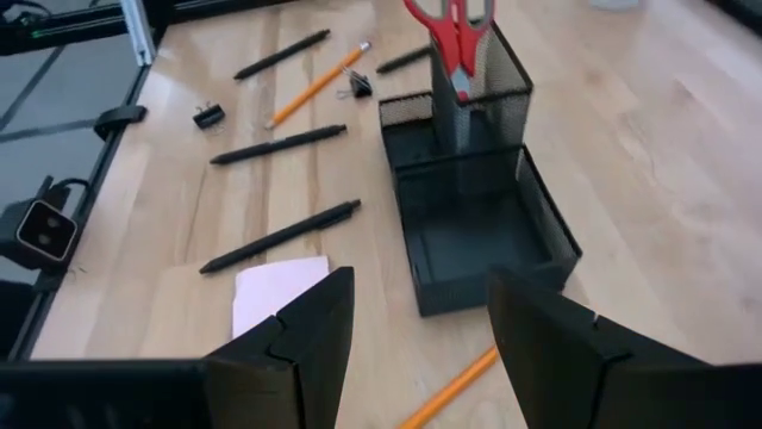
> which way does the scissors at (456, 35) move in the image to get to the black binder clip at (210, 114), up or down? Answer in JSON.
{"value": "down"}
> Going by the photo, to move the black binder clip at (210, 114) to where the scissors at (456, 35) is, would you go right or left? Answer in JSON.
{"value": "right"}
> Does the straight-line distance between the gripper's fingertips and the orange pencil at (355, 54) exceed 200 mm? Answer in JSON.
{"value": true}
